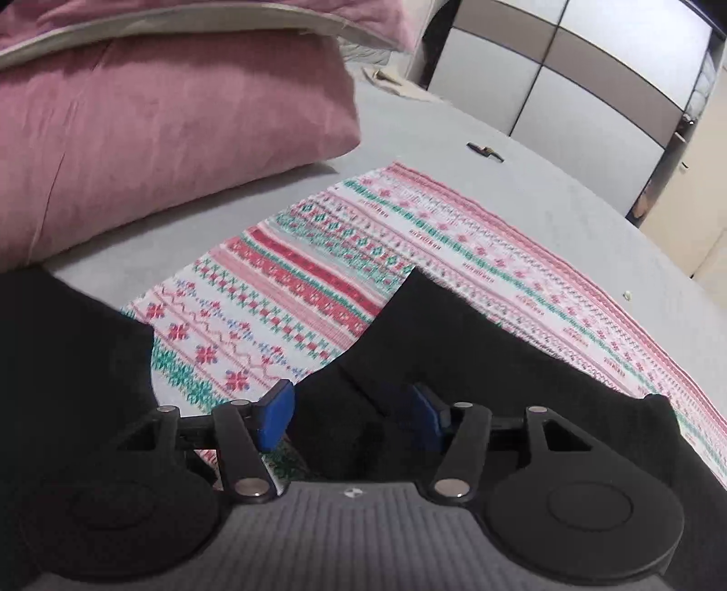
Find a pink pillow and give the pixel. Don't guess: give "None" if it isn't shown.

159,127

Locate a bed and estimate the distance from the camera (centimetres). Don't guess: give "None" if it isn't shown.

567,200, 77.3cm

I wonder if the spot at 500,97 is further away from the camera than the spot at 280,103.

yep

